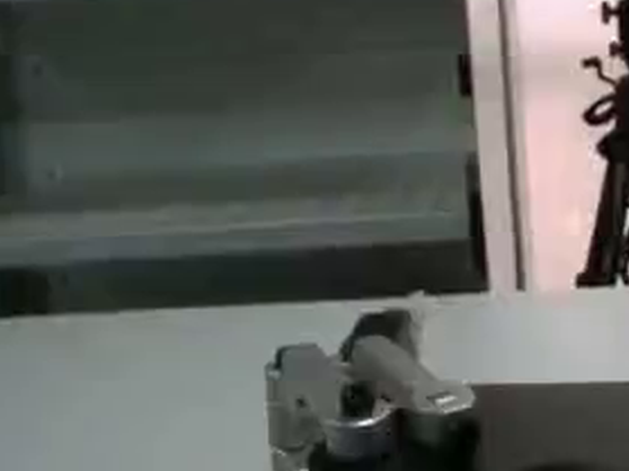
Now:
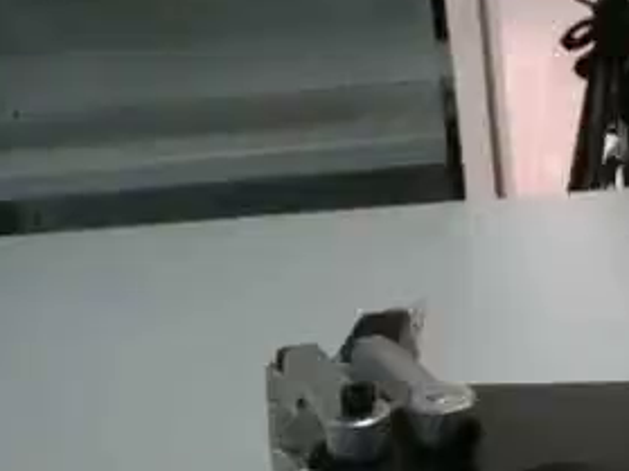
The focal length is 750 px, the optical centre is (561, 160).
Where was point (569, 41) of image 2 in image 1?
[591, 117]
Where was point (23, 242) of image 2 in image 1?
[59, 323]
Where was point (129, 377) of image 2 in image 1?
out of view
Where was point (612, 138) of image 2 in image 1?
out of view
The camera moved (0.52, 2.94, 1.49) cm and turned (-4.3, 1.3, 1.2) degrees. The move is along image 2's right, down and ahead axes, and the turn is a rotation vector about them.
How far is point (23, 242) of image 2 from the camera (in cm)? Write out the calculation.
Same point in image 1: (59, 323)
Lens distortion: too large to triangulate
Depth ≈ 55.0 cm
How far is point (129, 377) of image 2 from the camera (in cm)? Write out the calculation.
Same point in image 1: out of view, so can't triangulate
Depth ≈ 35.8 cm
